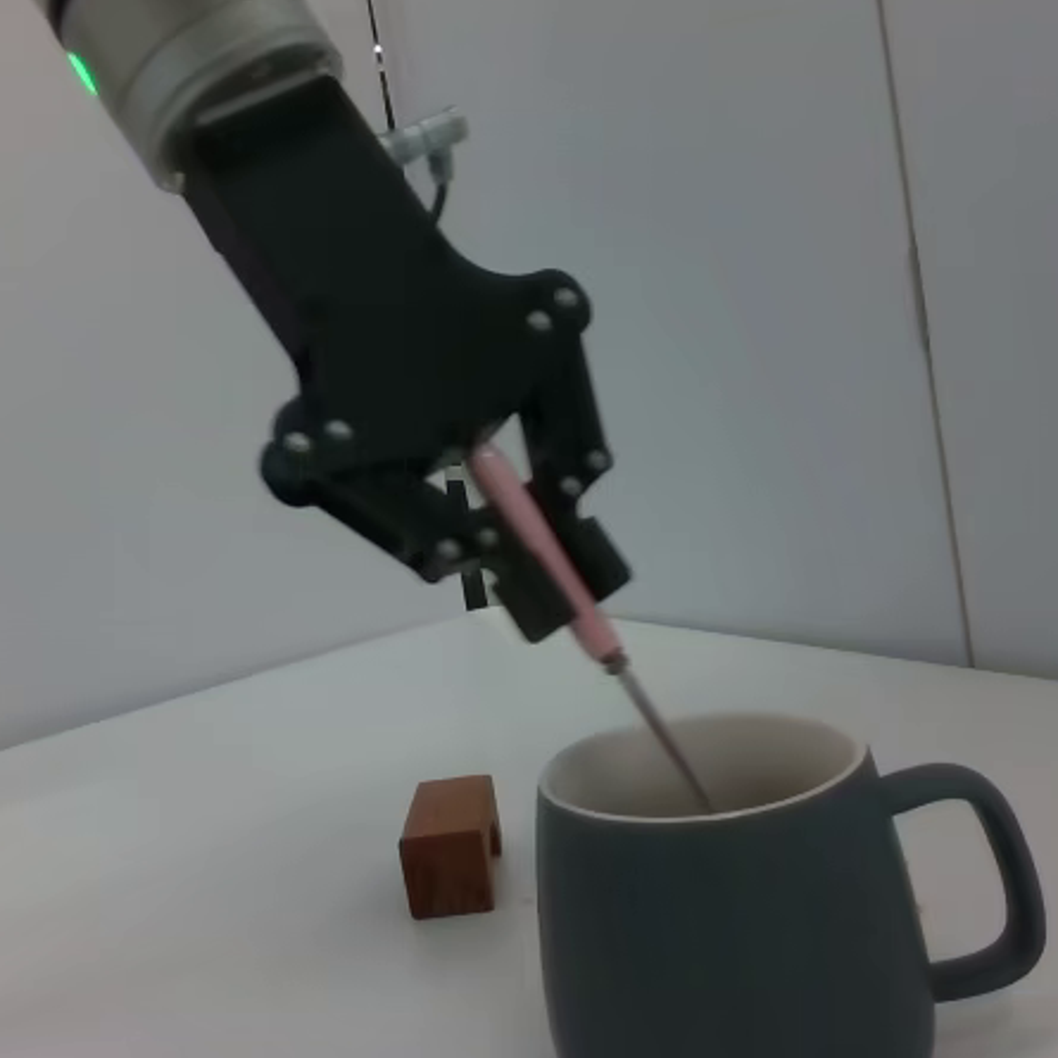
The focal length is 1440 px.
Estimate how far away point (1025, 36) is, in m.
0.619
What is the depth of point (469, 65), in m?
0.946
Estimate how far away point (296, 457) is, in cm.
34.3
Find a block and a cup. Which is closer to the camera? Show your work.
Block: at (448, 845), depth ≈ 50.6 cm
Cup: at (750, 933), depth ≈ 31.7 cm
Comparison: 31.7 < 50.6
Closer: cup
